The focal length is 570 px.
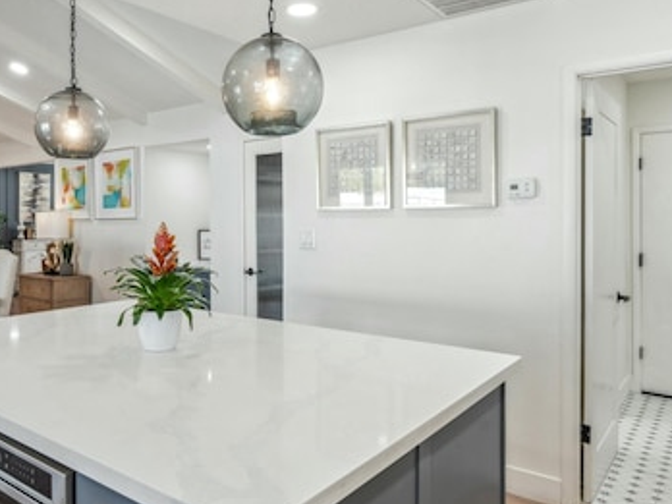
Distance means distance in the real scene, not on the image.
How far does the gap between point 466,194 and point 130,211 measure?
11.5 feet

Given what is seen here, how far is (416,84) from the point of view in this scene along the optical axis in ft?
10.4

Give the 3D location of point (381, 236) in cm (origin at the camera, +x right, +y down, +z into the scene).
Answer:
(25, -10, 334)

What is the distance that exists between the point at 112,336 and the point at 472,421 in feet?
4.18

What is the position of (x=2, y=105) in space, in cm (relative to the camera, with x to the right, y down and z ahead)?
(-360, -159, 572)

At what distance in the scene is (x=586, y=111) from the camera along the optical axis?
2816mm

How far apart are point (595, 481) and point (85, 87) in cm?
461

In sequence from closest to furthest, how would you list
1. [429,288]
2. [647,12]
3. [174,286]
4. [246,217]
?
1. [174,286]
2. [647,12]
3. [429,288]
4. [246,217]

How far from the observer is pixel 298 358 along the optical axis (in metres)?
1.84

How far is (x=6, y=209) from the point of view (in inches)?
377

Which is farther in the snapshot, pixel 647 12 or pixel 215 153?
pixel 215 153

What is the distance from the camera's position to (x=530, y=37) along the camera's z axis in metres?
2.83

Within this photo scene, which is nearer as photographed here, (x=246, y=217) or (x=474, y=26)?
(x=474, y=26)

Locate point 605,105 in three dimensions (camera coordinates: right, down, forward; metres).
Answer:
(1.40, -0.78, 3.17)

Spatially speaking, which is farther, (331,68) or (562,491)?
(331,68)

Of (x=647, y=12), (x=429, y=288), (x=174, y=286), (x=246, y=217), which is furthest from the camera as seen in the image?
(x=246, y=217)

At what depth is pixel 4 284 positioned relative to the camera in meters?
3.99

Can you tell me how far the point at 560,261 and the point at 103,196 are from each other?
4.41m

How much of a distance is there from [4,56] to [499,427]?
189 inches

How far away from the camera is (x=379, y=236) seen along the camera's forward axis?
335 centimetres

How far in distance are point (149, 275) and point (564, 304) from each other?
75.7 inches

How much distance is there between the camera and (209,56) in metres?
3.96

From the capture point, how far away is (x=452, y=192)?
3070mm
